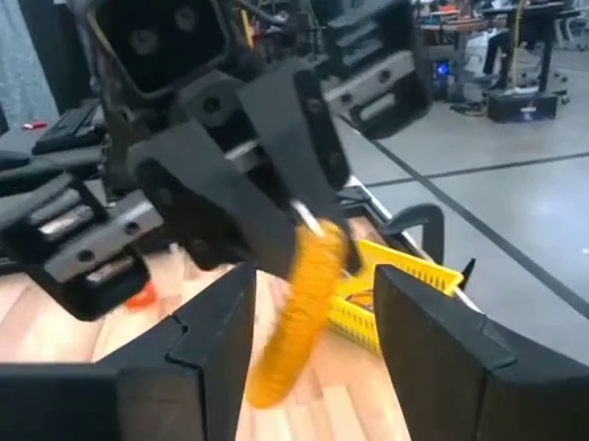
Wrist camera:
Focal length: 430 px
Query: gripper pushed 100 mm where it points... still short of the yellow basket located at (351, 316)? Yes or no?
Result: Yes
Query: sideways move needed to align with the yellow basket located at (351, 316)? In mm, please.
Result: Right by 59 mm
Query: From the wrist camera's point of view, how high or low is the yellow basket located at (351, 316) relative to the gripper's aim? In mm, please.
Result: Down by 197 mm
